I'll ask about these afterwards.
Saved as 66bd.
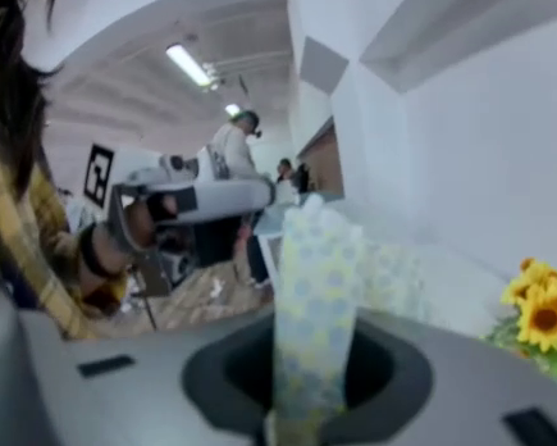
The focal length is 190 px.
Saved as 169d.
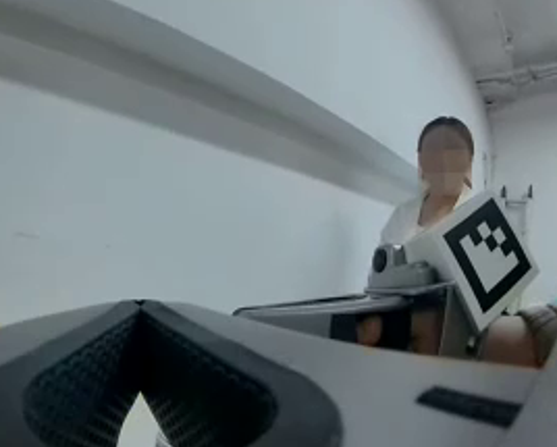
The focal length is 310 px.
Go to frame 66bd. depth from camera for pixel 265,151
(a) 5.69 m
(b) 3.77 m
a
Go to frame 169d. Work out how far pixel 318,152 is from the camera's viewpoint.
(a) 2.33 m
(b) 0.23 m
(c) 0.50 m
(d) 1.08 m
d
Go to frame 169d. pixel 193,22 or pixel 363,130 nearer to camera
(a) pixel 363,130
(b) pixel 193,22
b
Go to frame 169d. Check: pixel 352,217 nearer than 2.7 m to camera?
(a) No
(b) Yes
b
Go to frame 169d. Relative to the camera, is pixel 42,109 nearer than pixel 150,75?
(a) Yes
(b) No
a
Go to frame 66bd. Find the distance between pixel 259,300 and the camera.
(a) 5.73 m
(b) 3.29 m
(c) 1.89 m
c
